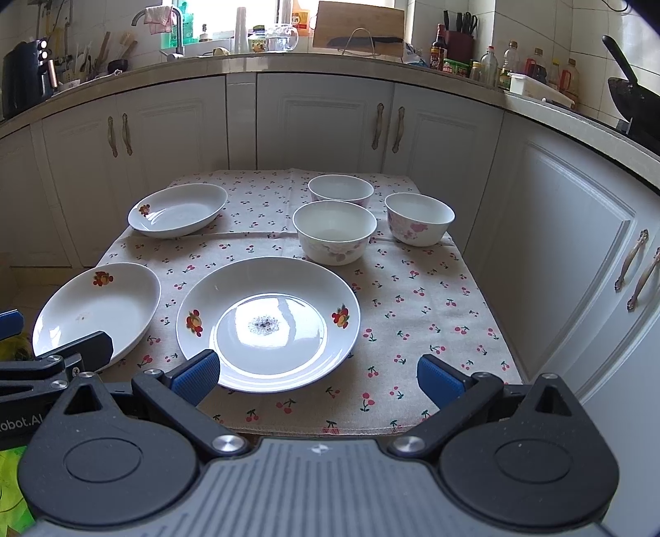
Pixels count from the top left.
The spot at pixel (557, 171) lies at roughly 56.3 cm from the camera.
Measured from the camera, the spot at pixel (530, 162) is 66.5 cm away.
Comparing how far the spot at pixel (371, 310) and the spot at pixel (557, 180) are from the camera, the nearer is the spot at pixel (371, 310).
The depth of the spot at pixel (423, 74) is 65.2 cm.
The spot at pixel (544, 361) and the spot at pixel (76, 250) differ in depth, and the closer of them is the spot at pixel (544, 361).
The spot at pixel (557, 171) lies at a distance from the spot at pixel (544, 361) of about 49.1 cm.
